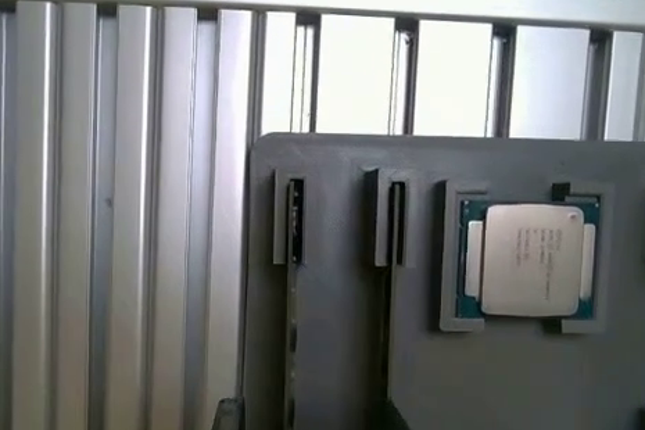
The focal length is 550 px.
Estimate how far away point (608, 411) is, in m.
0.221
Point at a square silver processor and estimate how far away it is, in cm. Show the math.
Position in the image: (533, 246)
Endpoints: (529, 315), (535, 204)
Size in pixels = sqrt((535 - 529)^2 + (315 - 204)^2) = 111 px
Real size ≈ 4.2 cm
Distance = focal length * real size / size in pixels = 550 * 4.2 / 111 = 20.8 cm
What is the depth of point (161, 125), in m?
0.217
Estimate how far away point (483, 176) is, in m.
0.213
